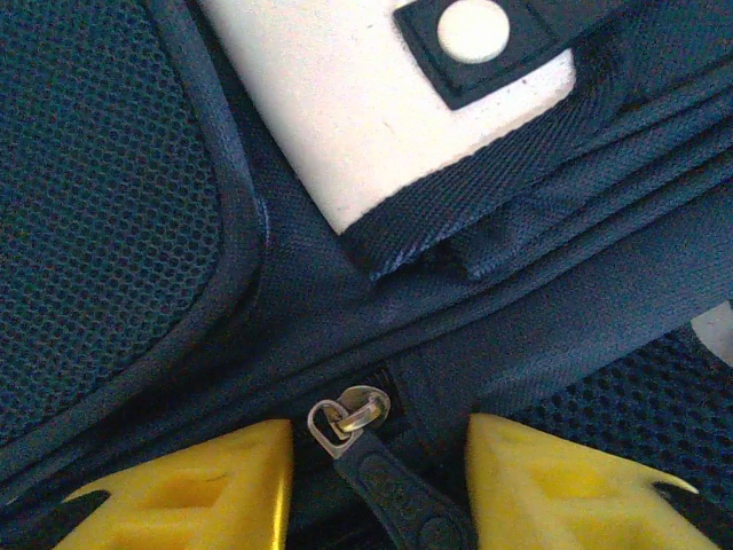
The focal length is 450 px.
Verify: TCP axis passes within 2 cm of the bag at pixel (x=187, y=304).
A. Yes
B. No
B
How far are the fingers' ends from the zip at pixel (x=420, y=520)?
1.8 cm
